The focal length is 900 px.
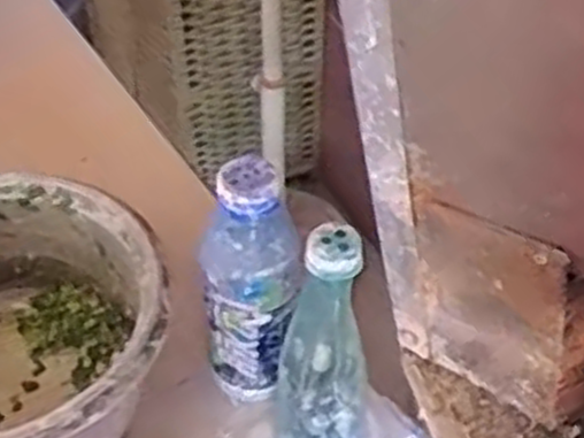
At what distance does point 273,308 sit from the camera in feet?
2.021

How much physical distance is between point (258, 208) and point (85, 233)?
191 millimetres

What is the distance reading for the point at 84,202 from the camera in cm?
69.9

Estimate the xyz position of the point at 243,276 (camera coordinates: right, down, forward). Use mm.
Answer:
(-32, 38, 596)

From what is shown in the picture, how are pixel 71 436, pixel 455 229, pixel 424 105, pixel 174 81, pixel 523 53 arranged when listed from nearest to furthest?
pixel 523 53
pixel 424 105
pixel 455 229
pixel 71 436
pixel 174 81

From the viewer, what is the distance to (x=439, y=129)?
433mm

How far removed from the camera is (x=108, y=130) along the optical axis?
45.26 inches

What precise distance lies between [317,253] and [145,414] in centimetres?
26.1

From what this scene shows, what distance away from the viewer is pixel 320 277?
1.696 feet

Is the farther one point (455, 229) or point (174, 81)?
point (174, 81)

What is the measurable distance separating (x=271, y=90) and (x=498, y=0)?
103.5 cm

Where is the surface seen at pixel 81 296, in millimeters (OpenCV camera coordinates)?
(-172, 63, 750)

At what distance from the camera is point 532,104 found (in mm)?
384

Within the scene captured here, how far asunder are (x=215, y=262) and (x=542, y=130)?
0.274 m

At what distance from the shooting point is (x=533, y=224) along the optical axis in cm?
44.2

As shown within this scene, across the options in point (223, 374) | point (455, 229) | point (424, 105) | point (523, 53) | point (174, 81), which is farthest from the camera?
point (174, 81)

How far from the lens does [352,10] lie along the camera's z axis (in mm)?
398

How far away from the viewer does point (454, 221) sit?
0.477 meters

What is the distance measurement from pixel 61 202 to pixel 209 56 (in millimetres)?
895

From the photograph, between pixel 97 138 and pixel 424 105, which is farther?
pixel 97 138

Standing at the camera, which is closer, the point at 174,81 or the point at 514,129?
the point at 514,129

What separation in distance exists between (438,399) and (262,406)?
15.3cm

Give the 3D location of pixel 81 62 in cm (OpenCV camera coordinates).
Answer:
(-25.4, -18.9, 109.4)
